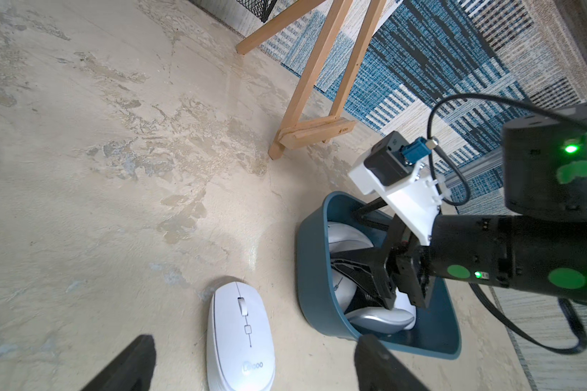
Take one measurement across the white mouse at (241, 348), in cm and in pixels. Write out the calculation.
Actual span: about 5.7 cm
Edges: (206, 350), (274, 348)
Span in pixels = sqrt((274 - 206)^2 + (350 - 348)^2) = 68 px
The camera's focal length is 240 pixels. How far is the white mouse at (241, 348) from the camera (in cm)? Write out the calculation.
Distance from the camera = focal length * actual span / span in pixels = 240 * 5.7 / 68 = 20.1 cm
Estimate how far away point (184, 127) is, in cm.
29.5
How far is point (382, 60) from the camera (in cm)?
52.1
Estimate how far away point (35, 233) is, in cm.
17.9
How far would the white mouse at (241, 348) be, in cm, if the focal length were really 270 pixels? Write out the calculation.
Distance from the camera = focal length * actual span / span in pixels = 270 * 5.7 / 68 = 22.6 cm
